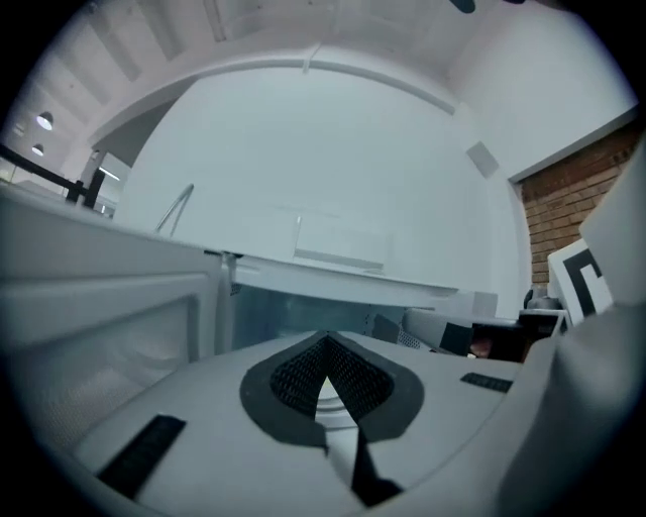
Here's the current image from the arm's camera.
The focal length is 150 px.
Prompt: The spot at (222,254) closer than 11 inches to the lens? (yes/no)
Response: Yes

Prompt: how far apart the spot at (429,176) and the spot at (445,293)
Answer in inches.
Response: 28.5 inches

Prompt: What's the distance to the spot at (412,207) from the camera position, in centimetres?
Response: 58.9 centimetres

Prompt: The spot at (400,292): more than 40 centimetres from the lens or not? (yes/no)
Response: No

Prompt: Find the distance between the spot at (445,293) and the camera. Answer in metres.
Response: 0.189 metres

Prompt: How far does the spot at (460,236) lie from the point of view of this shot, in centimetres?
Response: 60.4 centimetres

